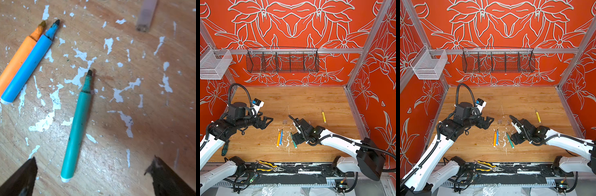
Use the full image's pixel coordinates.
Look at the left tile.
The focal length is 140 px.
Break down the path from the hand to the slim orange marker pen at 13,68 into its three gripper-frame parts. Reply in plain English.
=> 10.1 cm to the left, 2.8 cm up and 10.7 cm forward in the hand's frame.
